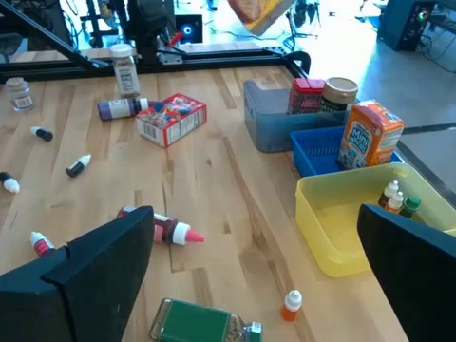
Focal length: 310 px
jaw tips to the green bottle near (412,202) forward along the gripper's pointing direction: 10.6 inches
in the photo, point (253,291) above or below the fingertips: Below
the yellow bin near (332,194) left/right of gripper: Right
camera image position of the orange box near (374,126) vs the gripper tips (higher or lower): Higher
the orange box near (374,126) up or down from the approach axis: Down
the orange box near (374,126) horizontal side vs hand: Right
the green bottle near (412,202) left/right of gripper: Right
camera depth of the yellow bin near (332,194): 17.9 inches
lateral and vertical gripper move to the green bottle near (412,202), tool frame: Right by 8.9 inches and down by 5.1 inches
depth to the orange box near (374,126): 17.2 inches
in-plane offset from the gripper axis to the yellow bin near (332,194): Right by 5.3 inches and down by 5.5 inches
